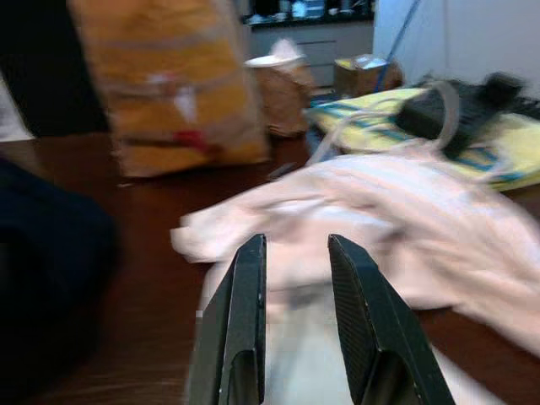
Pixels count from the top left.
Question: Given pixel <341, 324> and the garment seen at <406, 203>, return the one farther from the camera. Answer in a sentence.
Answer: Of pixel <341, 324> and the garment seen at <406, 203>, the one with the larger depth is the garment seen at <406, 203>.

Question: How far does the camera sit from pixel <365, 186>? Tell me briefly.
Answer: Pixel <365, 186> appears at a camera distance of 0.286 m.

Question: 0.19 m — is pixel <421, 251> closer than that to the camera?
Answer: no

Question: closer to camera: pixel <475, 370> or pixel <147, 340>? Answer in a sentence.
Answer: Of pixel <147, 340> and pixel <475, 370>, the one nearer the lens is pixel <475, 370>.

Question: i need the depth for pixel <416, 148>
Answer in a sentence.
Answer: Relative to the camera, pixel <416, 148> sits at a depth of 0.361 m.

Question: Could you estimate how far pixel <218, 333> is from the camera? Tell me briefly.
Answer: The depth at pixel <218, 333> is 0.069 m.

